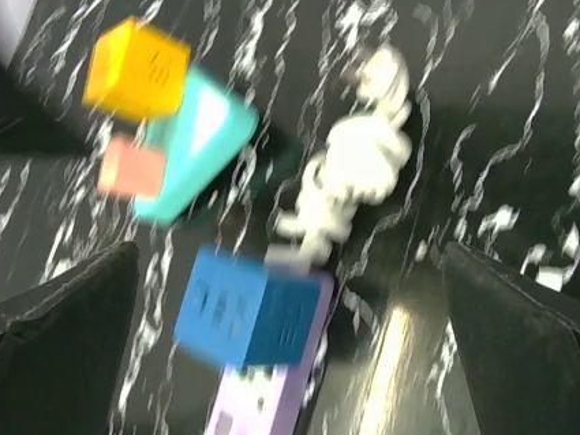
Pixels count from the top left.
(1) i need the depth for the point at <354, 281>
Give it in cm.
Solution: ~37.7 centimeters
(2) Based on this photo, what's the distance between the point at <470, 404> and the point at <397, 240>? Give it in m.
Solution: ~0.110 meters
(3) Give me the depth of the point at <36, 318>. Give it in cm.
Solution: ~9.3 centimeters
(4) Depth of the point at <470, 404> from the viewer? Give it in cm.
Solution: ~32.2 centimeters
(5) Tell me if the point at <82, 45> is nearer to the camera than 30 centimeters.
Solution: no
